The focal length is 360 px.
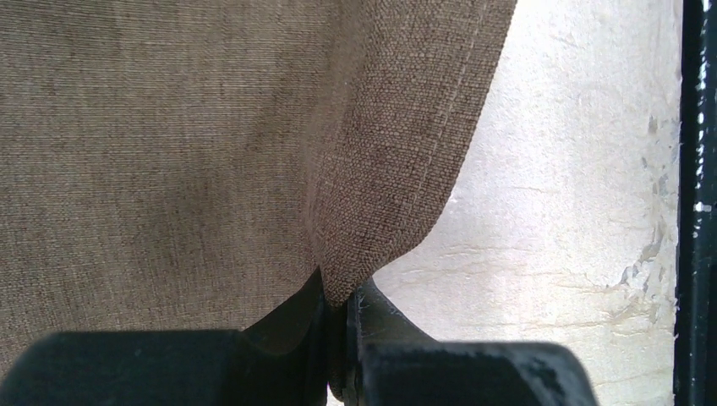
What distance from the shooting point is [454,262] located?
0.18 metres

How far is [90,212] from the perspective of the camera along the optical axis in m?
0.14

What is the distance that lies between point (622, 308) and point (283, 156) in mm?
218

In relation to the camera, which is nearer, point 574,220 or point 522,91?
point 522,91

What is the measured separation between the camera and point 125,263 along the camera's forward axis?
0.488ft

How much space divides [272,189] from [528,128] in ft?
0.41

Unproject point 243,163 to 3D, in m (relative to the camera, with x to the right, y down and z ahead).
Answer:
(-0.049, -0.018, 0.148)

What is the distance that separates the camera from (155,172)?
141mm

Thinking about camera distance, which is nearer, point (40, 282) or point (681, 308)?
point (40, 282)

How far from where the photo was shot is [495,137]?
176 mm

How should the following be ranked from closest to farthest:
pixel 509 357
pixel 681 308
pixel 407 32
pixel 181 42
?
pixel 509 357 → pixel 407 32 → pixel 181 42 → pixel 681 308

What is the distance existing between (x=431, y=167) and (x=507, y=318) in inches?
5.72

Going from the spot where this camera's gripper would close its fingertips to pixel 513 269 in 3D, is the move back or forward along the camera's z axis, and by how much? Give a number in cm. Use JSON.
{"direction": "forward", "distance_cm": 4.6}

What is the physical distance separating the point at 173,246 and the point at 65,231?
0.04 metres

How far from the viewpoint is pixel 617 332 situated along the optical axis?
22.1 cm

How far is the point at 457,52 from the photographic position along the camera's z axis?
87 mm

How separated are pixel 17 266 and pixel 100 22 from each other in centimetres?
9.7

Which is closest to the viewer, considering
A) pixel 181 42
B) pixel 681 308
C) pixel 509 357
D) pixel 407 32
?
pixel 509 357

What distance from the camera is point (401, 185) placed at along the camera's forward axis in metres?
0.09

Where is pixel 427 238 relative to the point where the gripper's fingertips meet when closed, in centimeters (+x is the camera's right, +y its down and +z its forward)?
(3.9, -0.9, 3.1)

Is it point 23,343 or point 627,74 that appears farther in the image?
point 627,74

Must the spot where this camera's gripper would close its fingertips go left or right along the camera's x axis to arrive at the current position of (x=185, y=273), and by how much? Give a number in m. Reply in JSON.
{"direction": "left", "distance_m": 0.070}

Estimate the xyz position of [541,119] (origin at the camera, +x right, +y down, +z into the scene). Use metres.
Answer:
(0.088, -0.043, 0.179)

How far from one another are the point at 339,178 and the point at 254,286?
0.302ft

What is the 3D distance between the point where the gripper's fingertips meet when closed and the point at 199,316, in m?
0.07

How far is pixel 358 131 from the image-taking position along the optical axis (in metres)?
0.09

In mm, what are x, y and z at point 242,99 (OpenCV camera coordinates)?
(-47, -41, 139)
